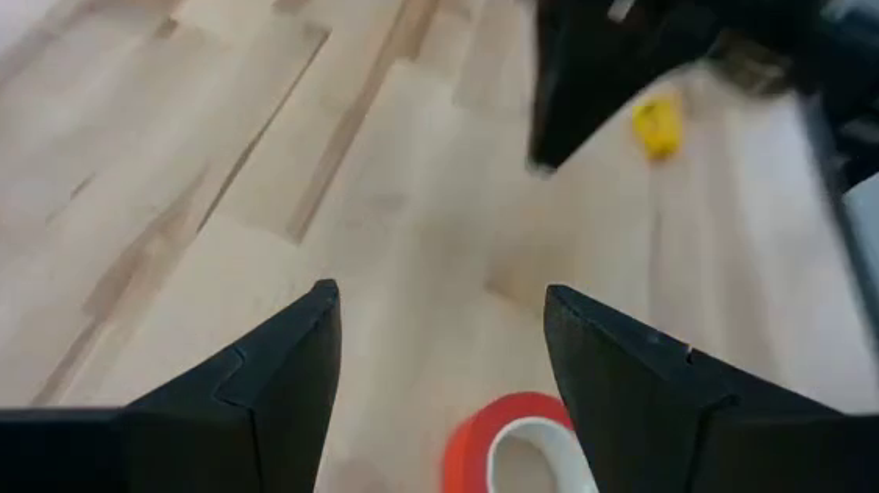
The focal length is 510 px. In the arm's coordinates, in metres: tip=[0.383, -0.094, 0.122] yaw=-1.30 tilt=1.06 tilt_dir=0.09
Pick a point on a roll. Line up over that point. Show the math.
Roll: pixel (520, 450)
Going straight down, the gripper lands at: (337, 442)
Offset right in the picture ≈ 0.076 m
Offset up in the picture ≈ 0.003 m
Picture right, in the arm's axes = (cos(yaw), sin(yaw)) = (cos(-1.30), sin(-1.30)) = (0.267, -0.964)
Picture up, in the arm's axes = (-sin(yaw), cos(yaw)) = (0.964, 0.267)
Move = offset right × picture right + offset up × picture up = 0.076 × (0.267, -0.964) + 0.003 × (0.964, 0.267) = (0.023, -0.072) m
Goal = tip + move = (0.383, -0.094) + (0.023, -0.072) = (0.406, -0.166) m
Length of the move = √(0.023² + (-0.072)²) = 0.076 m
Lined up to begin with (within 0.02 m)? 0.076 ≥ 0.02, so no
